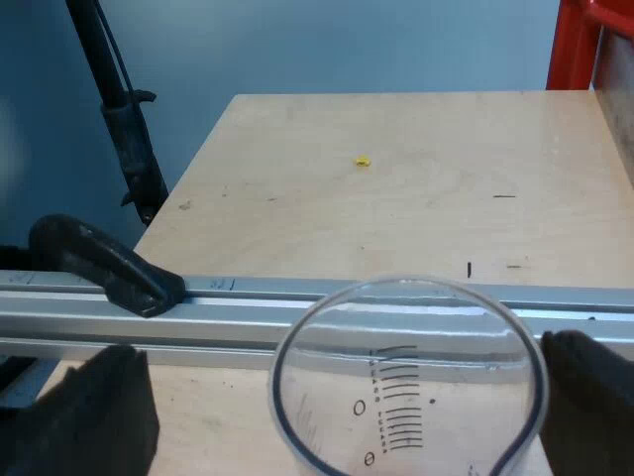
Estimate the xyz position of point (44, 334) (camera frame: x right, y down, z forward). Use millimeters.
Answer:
(-128, 37, 276)

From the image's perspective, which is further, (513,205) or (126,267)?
(513,205)

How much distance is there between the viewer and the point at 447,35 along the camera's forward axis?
0.91m

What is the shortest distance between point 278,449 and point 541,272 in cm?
15.5

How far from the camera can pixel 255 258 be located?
0.33 m

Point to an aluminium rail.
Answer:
(296, 317)

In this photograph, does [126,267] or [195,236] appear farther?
[195,236]

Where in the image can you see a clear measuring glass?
(411, 381)

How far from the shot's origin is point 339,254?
1.057ft

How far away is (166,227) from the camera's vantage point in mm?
356

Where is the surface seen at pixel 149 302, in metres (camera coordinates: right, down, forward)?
(-0.075, 0.021, 0.256)

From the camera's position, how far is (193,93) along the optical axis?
1046 mm

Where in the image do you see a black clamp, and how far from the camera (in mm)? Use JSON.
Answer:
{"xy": [108, 266], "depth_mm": 262}

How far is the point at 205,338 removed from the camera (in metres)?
0.26

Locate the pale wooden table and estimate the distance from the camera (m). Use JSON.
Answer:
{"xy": [415, 189], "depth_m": 0.364}

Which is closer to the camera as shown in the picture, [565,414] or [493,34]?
[565,414]

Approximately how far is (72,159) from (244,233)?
100.0cm

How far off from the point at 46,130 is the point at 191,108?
1.075ft

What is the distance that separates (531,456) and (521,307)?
5.7cm

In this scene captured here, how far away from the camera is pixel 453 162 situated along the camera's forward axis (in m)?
0.38

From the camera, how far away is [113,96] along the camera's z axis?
25.20 inches
